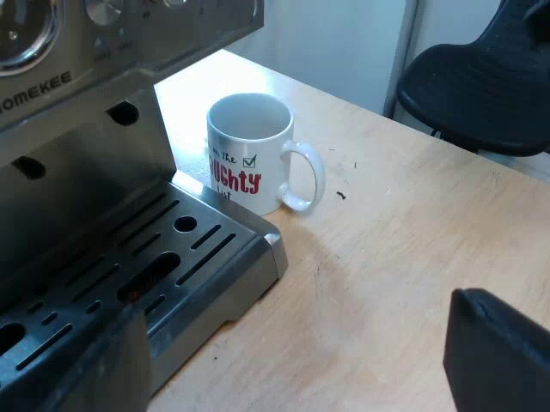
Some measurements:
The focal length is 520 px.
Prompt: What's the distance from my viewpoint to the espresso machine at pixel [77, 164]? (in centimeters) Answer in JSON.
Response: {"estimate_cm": 38}

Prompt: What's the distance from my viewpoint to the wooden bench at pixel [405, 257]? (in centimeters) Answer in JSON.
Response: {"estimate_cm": 49}

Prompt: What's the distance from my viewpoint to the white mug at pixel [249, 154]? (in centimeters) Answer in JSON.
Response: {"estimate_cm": 46}

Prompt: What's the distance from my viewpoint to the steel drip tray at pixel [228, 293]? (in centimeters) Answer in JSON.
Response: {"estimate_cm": 39}

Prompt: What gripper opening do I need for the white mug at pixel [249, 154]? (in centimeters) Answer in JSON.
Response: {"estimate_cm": 10}

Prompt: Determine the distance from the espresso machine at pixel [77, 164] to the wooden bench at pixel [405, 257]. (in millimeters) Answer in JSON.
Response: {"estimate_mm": 296}

